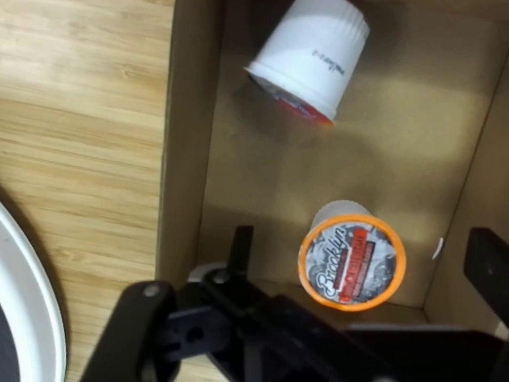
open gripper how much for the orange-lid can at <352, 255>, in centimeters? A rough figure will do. 5 centimeters
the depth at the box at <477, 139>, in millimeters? 208 millimeters
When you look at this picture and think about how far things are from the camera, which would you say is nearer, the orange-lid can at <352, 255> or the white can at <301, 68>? the white can
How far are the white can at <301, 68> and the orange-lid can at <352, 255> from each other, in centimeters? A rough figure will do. 9 centimeters
